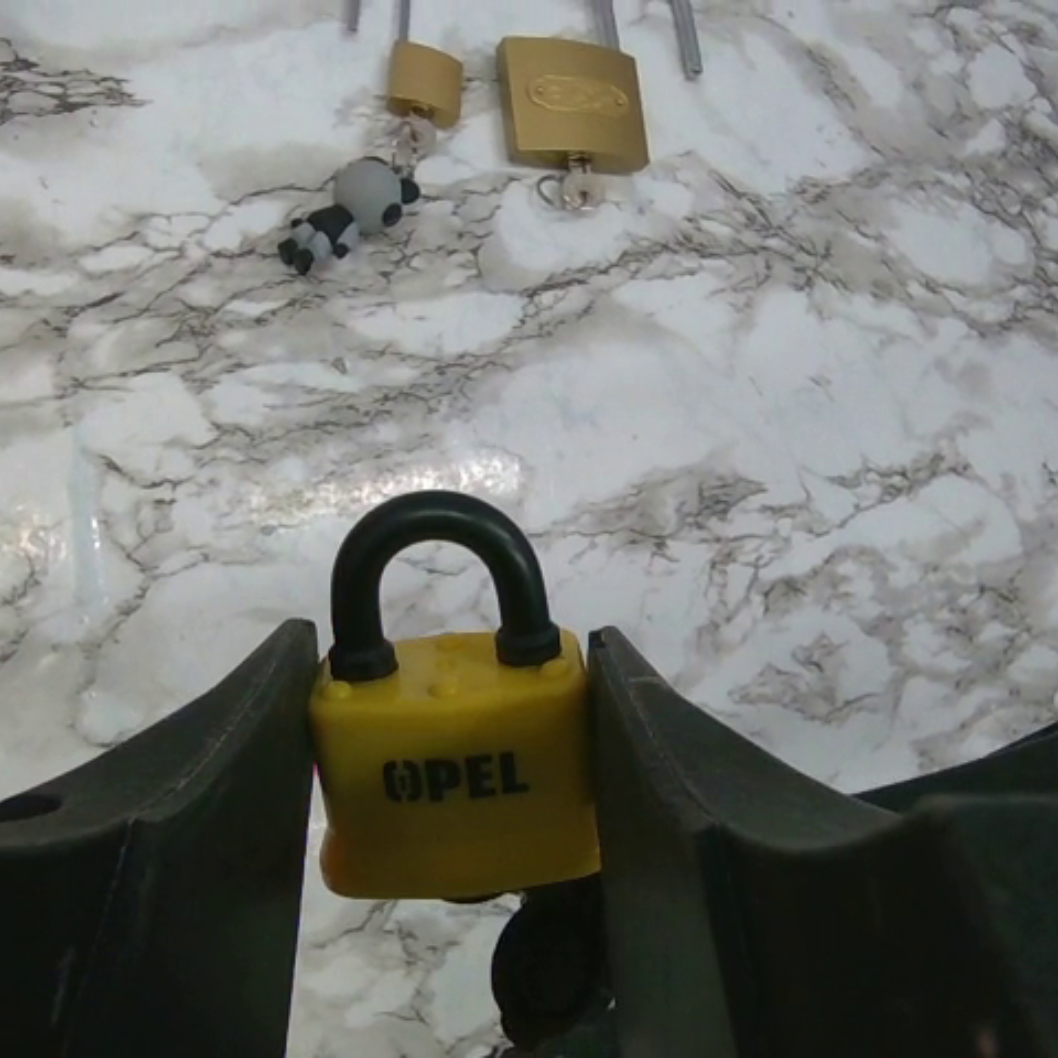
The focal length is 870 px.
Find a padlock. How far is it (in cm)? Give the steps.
Pixel: (448, 737)
Edge pixels: (433, 491), (462, 896)
Apparent size = √((462 - 433)² + (896 - 491)²) = 406 px
Real size ≈ 6.3 cm
Distance from the camera = focal length · real size / apparent size = 870 · 6.3 / 406 = 13.5 cm
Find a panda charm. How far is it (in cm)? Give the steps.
Pixel: (369, 188)
Edge pixels: (299, 273), (392, 170)
Apparent size = √((392 - 299)² + (273 - 170)²) = 139 px
Real size ≈ 5.4 cm
Distance from the camera = focal length · real size / apparent size = 870 · 5.4 / 139 = 33.8 cm
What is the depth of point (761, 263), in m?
0.424
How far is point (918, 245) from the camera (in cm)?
46.9
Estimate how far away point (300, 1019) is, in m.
0.308
